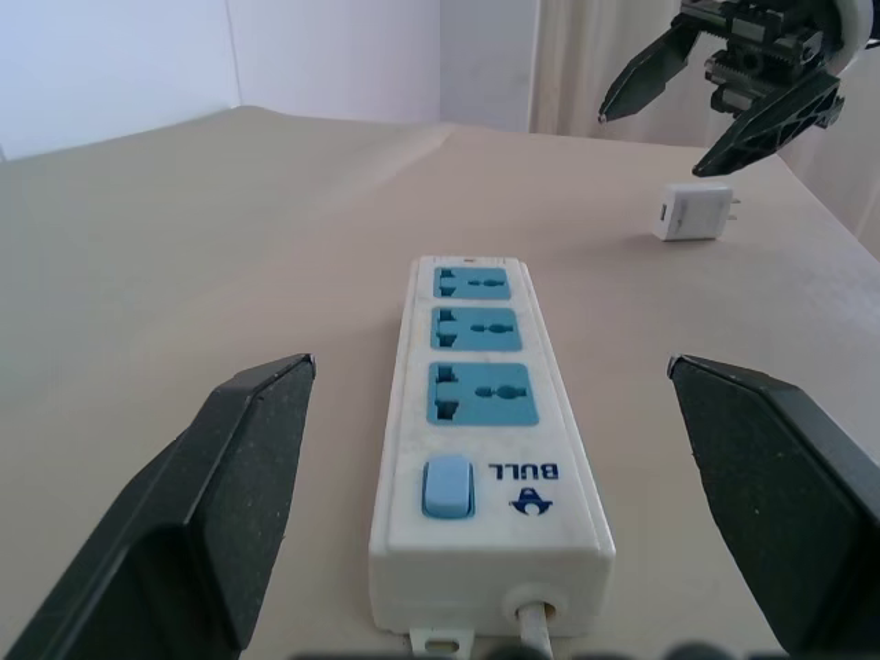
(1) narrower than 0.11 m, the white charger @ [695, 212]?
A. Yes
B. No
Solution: A.
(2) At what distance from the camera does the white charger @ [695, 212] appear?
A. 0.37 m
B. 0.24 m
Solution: A.
